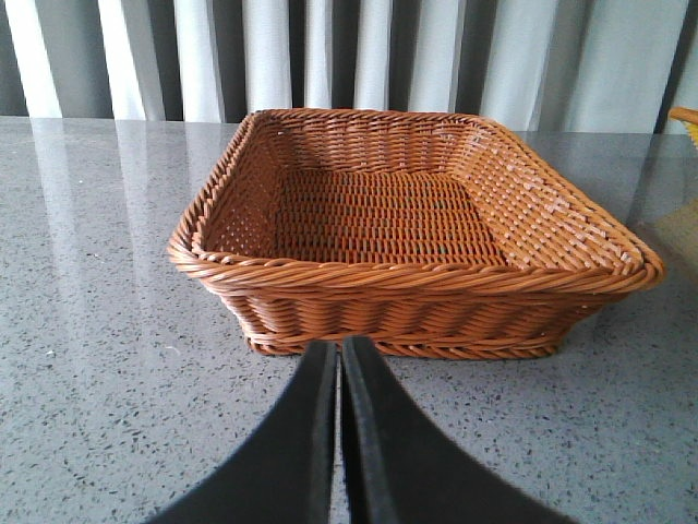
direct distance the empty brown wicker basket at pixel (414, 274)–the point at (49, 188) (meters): 0.408
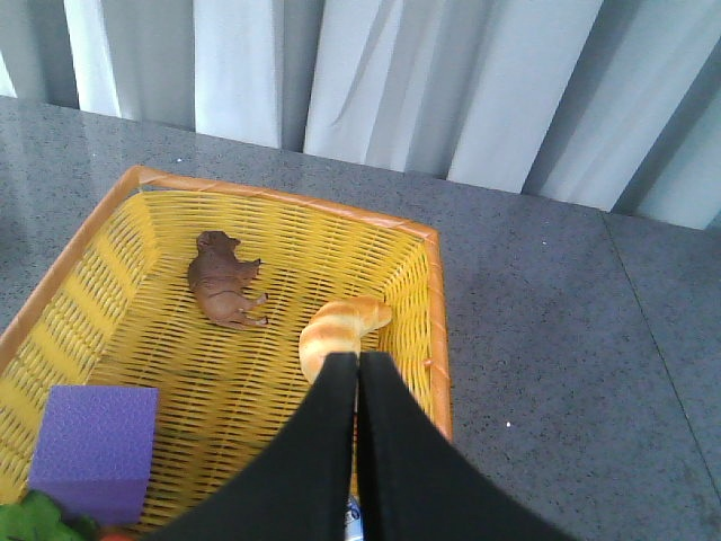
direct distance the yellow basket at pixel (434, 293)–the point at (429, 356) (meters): 0.063
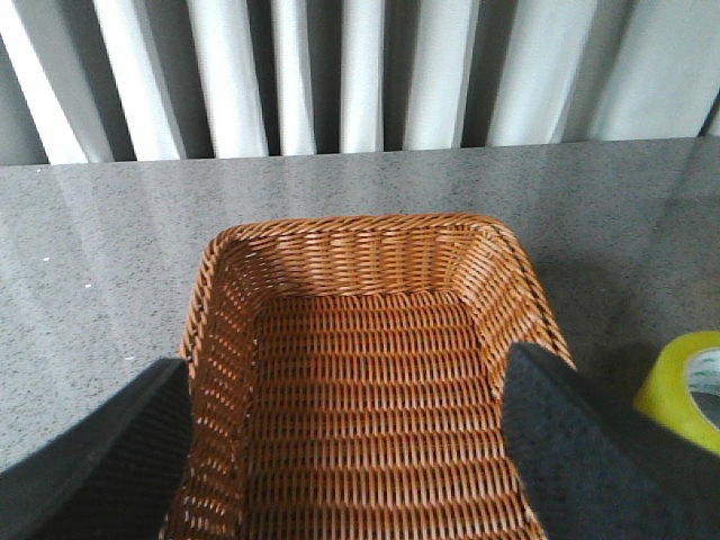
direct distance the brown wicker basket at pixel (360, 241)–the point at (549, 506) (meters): 0.359
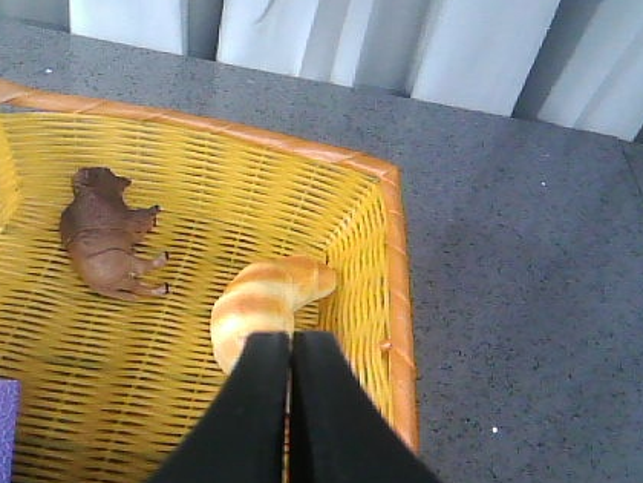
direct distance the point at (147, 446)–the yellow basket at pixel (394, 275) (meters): 0.170
